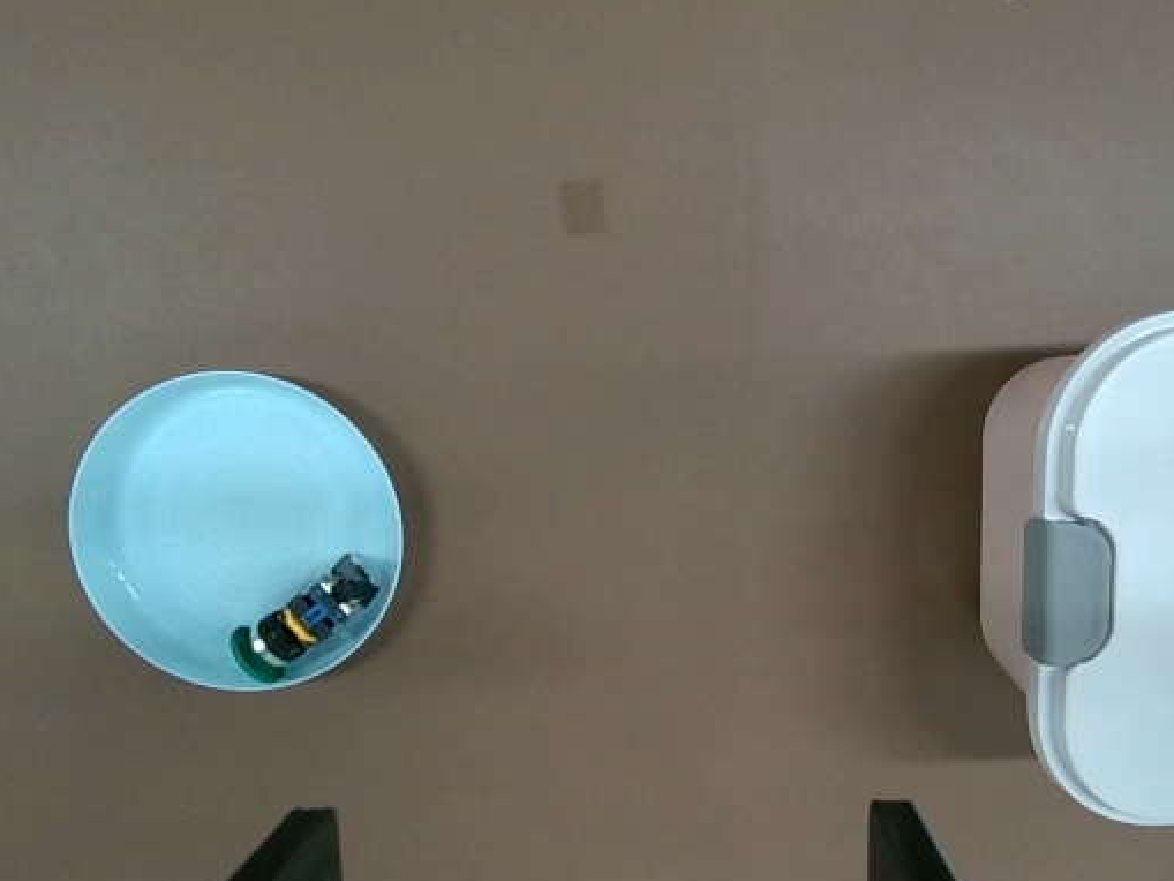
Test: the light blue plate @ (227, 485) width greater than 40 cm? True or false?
false
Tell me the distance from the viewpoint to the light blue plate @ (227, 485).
0.515 m from the camera.
